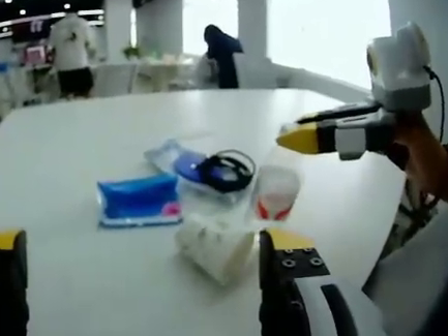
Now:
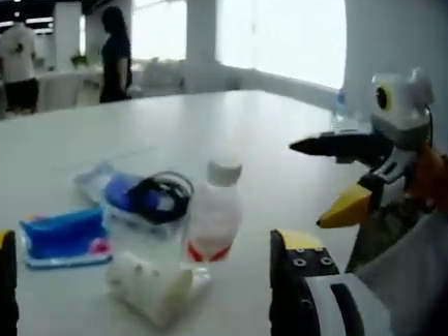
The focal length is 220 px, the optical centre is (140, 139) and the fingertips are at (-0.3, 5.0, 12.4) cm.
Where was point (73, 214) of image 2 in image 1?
[149, 179]
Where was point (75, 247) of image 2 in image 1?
[149, 208]
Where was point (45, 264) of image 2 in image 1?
[119, 223]
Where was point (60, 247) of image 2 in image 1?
[135, 208]
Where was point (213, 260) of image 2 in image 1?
[277, 218]
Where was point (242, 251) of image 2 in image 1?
[296, 223]
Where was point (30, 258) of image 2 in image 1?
[105, 218]
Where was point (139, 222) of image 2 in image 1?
[206, 190]
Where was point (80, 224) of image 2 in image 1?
[156, 188]
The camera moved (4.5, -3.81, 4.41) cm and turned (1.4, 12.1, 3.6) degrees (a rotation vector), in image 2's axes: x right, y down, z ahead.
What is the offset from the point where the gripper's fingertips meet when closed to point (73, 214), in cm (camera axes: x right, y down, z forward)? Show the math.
In image 1: (149, 179)
Lens distortion: too large to triangulate
Depth by eye ≈ 30.0 cm
Right of the camera ≈ -9.9 cm
Down from the camera ≈ 11.0 cm
From the fingertips = (right, down, depth) - fingertips = (-9.9, 11.0, 30.0) - (-0.3, 5.0, 12.4) = (-9.6, 6.0, 17.6) cm
Between the fingers? no
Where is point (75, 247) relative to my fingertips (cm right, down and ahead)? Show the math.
In image 1: (149, 208)
Lens distortion: too large to triangulate
Depth by eye ≈ 28.1 cm
Right of the camera ≈ -9.5 cm
Down from the camera ≈ 15.6 cm
From the fingertips = (right, down, depth) - fingertips = (-9.5, 15.6, 28.1) - (-0.3, 5.0, 12.4) = (-9.2, 10.6, 15.7) cm
Between the fingers? no
